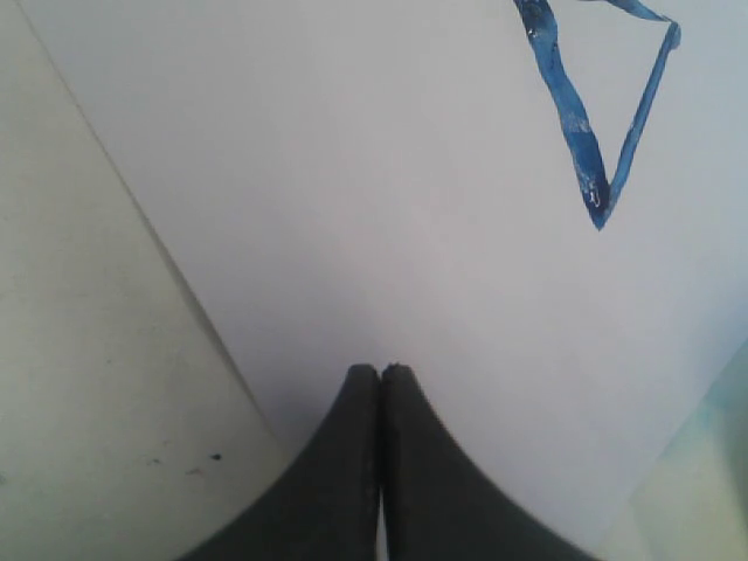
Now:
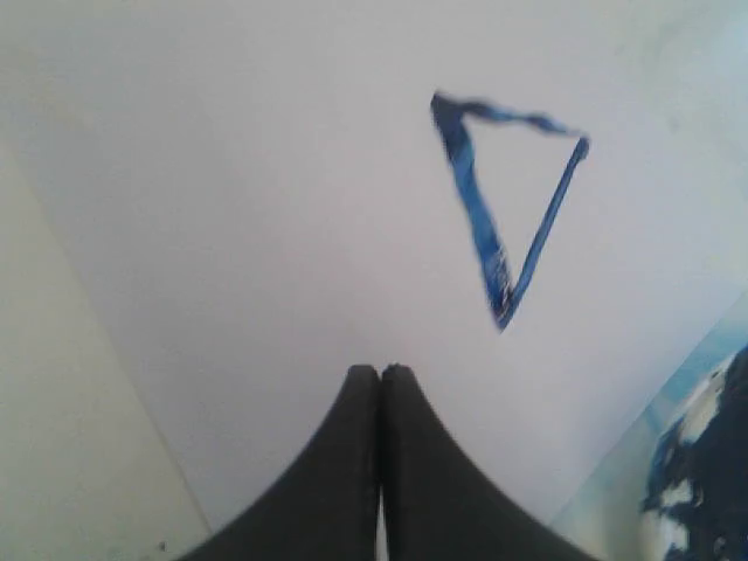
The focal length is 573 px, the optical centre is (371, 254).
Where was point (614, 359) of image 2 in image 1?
[721, 269]
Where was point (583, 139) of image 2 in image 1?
[674, 24]
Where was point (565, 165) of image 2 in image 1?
[657, 50]
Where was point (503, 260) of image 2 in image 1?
[596, 150]
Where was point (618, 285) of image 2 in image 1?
[722, 188]
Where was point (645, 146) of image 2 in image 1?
[739, 38]
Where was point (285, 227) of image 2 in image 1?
[347, 94]
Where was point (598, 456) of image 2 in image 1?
[711, 376]
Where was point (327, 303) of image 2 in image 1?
[400, 186]
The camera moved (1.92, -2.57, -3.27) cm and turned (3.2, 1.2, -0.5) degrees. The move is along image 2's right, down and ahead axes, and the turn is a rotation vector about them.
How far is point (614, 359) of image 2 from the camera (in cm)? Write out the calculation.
Same point in image 1: (721, 269)
Lens distortion: small
Without the rotation = (721, 269) rotated by (-3.2, -1.2, 0.5) degrees = (706, 304)
Shift in x = 706 − 614 = 92 px
Pixels from centre = 706 − 371 = 335 px
Depth = (focal length × move right − pixels from centre × move ahead) ÷ shift = (573 × 1.92 − 335 × (-3.27)) ÷ 92 = (1100.16 − (-1095.45)) ÷ 92 = 2195.61 ÷ 92 = 23.9 cm
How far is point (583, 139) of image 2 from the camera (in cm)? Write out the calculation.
Same point in image 1: (674, 24)
Lens distortion: small
Without the rotation = (674, 24) rotated by (-3.2, -1.2, 0.5) degrees = (655, 65)
Shift in y = 65 − 139 = -74 px
Pixels from centre = 65 − 254 = -189 px
Depth = (focal length × move down − pixels from centre × move ahead) ÷ shift = (573 × (-2.57) − (-189) × (-3.27)) ÷ (-74) = (-1472.61 − 618.03) ÷ (-74) = -2090.64 ÷ (-74) = 28.3 cm
